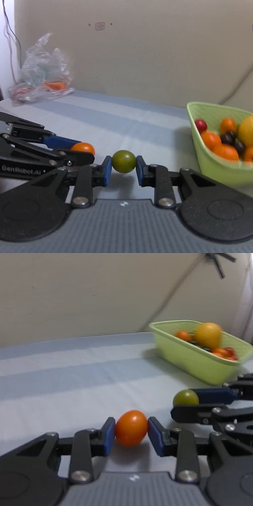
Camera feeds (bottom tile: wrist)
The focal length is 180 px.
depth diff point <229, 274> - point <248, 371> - 13 centimeters.
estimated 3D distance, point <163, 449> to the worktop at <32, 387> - 18 centimeters.
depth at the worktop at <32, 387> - 21 centimeters.
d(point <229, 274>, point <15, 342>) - 64 centimeters.
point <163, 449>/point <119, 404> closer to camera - Point <163, 449>.
